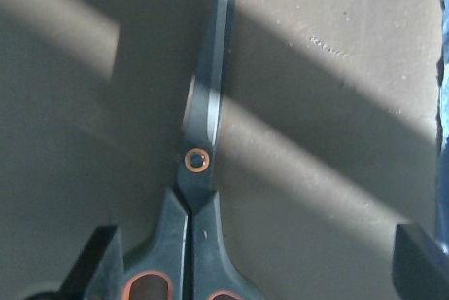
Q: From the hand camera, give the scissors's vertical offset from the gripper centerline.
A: down 26mm
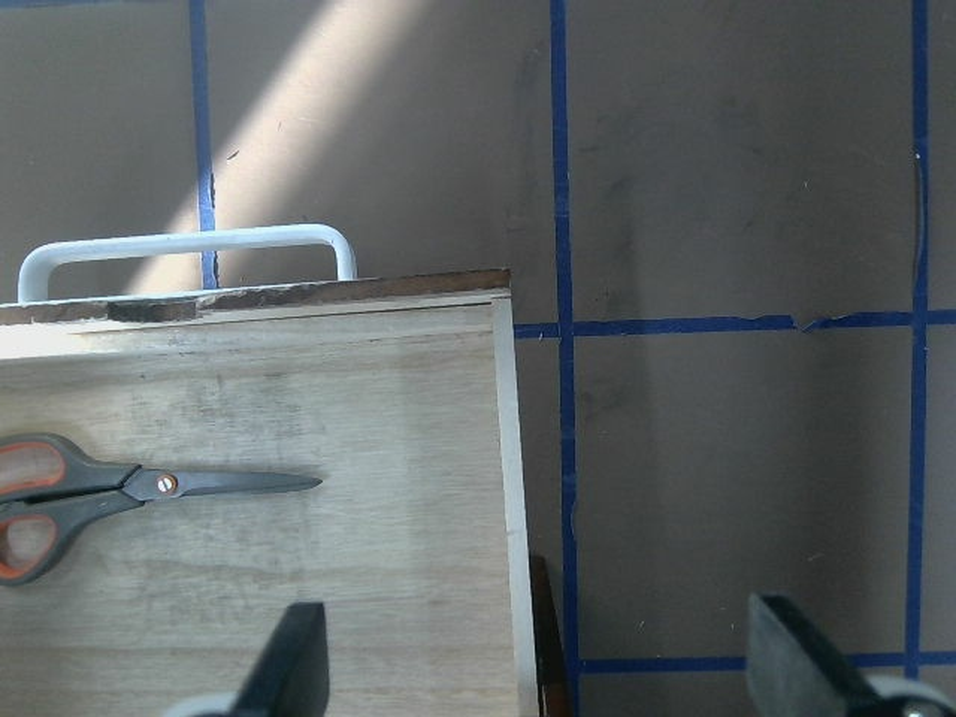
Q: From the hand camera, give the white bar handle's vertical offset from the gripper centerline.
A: up 89mm
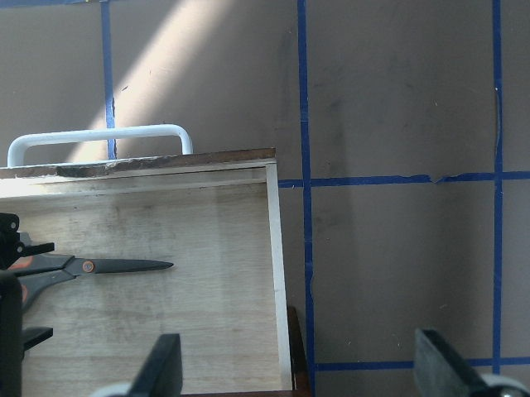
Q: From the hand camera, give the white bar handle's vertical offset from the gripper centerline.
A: up 90mm
